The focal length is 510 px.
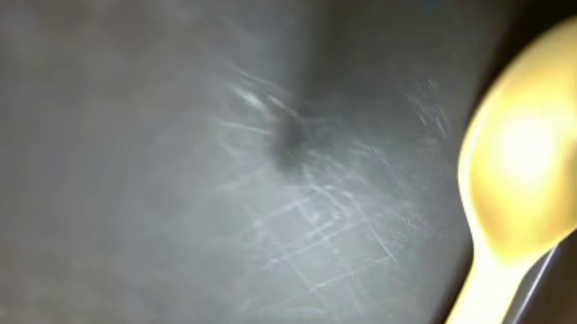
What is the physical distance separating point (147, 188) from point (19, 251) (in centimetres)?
5.5

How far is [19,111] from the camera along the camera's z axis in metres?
0.142

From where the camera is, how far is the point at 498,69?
108mm

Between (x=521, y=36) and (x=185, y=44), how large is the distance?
7.5 centimetres

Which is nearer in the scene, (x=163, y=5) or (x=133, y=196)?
(x=163, y=5)

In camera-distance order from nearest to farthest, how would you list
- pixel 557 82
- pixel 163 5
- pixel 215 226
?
1. pixel 557 82
2. pixel 163 5
3. pixel 215 226

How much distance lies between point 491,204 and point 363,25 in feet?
0.161

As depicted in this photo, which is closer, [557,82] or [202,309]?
[557,82]

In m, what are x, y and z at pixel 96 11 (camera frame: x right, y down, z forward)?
(-0.044, -0.035, 0.125)

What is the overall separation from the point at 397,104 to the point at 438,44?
16 millimetres

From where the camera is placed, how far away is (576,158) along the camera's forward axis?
0.102 meters

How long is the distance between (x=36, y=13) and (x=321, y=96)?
7.1 centimetres

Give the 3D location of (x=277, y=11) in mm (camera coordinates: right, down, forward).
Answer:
(-2, -33, 115)

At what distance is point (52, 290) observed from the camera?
0.556ft

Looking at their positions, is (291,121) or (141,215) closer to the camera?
(291,121)

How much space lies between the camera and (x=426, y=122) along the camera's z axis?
0.384 feet

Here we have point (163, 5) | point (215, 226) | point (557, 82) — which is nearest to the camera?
point (557, 82)

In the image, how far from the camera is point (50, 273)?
6.55 inches

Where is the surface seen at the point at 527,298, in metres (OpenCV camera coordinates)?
(0.064, 0.036, 0.128)

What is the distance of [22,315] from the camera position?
0.584 ft

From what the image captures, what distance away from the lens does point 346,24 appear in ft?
0.368

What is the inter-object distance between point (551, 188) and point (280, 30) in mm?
69

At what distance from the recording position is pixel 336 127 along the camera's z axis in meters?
0.123
